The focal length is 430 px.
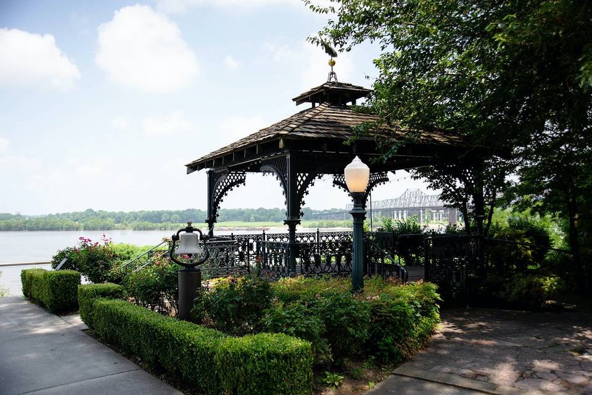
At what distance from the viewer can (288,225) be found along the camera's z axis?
1016cm

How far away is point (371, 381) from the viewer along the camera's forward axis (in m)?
5.04

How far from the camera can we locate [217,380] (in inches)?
173

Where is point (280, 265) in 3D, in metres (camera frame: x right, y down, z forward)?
(-0.38, 1.67, 10.51)

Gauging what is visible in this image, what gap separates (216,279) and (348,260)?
11.5 ft

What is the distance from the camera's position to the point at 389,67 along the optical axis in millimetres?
10797

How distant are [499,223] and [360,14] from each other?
947 centimetres

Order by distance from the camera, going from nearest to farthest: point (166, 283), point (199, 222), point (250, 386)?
point (250, 386) < point (166, 283) < point (199, 222)

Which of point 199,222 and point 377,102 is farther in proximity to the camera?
point 199,222

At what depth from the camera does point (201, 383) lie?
15.1ft

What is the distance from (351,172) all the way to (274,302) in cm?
230

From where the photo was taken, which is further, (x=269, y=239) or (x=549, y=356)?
(x=269, y=239)

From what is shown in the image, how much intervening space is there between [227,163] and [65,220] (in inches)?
557

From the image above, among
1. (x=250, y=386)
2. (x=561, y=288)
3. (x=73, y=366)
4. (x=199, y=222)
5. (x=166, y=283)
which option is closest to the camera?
(x=250, y=386)

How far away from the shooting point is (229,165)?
1316 centimetres

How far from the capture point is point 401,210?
1207 inches

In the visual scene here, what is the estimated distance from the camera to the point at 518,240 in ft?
41.4

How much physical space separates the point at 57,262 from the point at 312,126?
7.66m

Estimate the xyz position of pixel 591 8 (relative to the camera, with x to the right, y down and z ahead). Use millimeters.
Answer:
(4080, -2613, 5938)

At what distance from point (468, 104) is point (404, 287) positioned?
5.62 meters

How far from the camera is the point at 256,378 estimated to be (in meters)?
4.01

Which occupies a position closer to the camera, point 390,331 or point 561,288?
point 390,331

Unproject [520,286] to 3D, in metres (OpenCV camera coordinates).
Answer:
(4.53, 1.79, 8.67)
